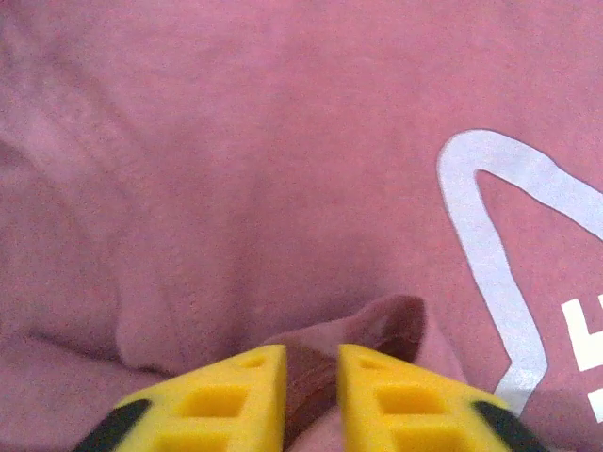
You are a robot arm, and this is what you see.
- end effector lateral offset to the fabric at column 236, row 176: 2.2 centimetres left
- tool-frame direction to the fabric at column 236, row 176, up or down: up
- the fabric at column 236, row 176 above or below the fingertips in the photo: above
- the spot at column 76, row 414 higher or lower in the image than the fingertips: lower
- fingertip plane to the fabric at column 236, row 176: 3.3 centimetres
